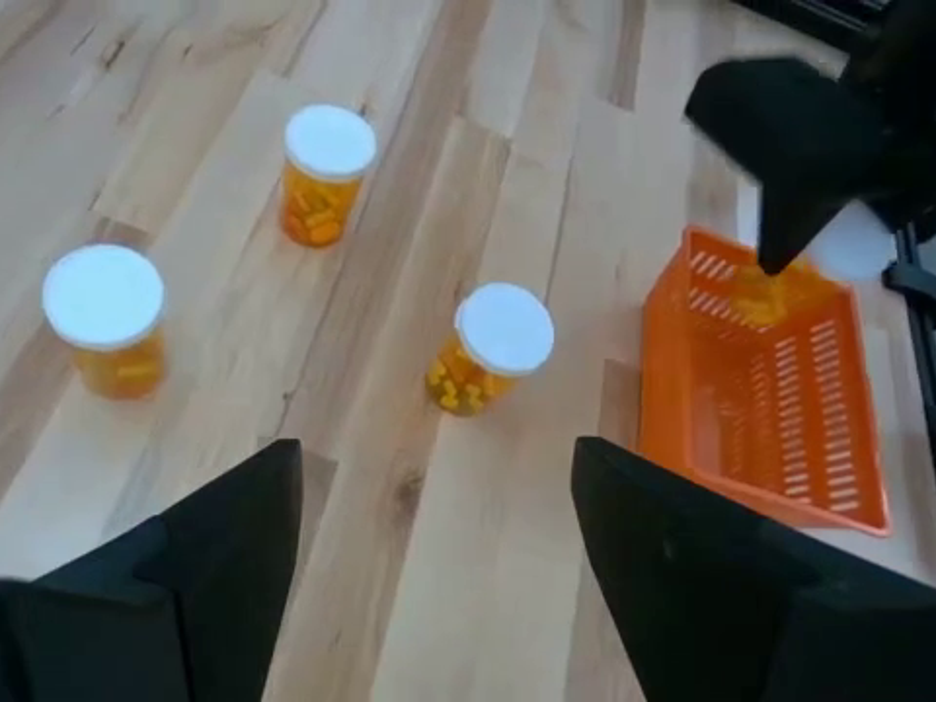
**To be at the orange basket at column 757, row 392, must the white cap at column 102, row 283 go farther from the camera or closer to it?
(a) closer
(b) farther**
(b)

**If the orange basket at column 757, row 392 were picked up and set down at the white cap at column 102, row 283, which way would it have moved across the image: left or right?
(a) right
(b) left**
(b)

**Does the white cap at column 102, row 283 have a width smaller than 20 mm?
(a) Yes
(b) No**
(b)

